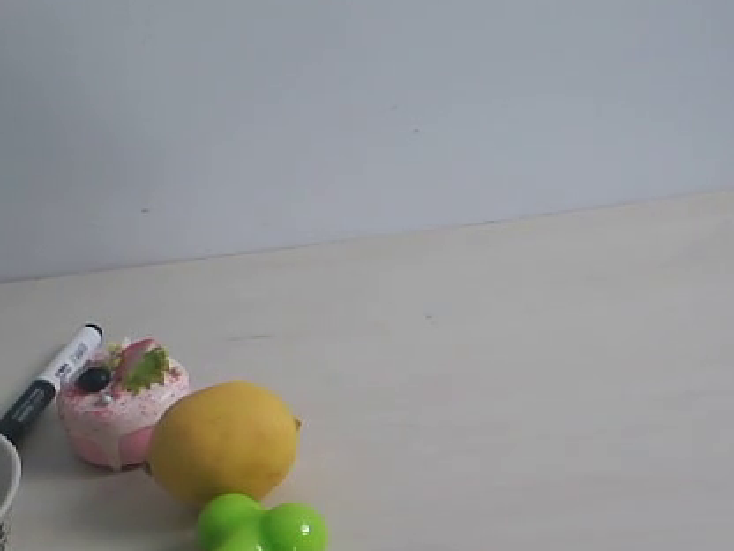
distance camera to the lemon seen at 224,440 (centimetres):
38.6
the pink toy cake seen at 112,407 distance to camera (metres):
0.436
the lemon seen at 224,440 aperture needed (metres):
0.066
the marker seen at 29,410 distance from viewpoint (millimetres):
486
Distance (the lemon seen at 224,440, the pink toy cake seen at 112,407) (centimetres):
8.5
